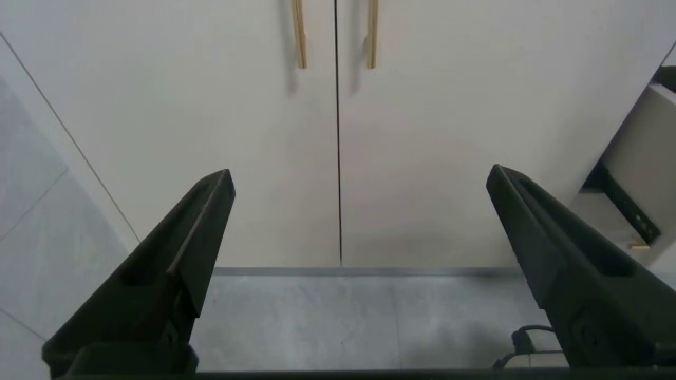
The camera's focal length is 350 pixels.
Using depth, how far is the double cabinet doors at pixel x=338, y=126 from point x=16, y=57? The straight-line distance between the double cabinet doors at pixel x=338, y=126 and point x=16, y=57 is 389 mm.
How much distance separates the camera from point x=99, y=213? In camera coordinates, point x=99, y=213 has a depth of 591 mm.
What's the depth of point x=44, y=274 in this frame? The depth of point x=44, y=274 is 502 mm.
I want to know how far point x=326, y=22 is from point x=99, y=213. Going straight from point x=326, y=22 to point x=99, y=213 covers 509 mm.
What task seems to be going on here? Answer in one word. Opening
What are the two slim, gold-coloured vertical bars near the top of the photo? Door handles
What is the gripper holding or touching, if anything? The gripper isn't holding or touching anything.
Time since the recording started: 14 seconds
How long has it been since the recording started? 14 seconds
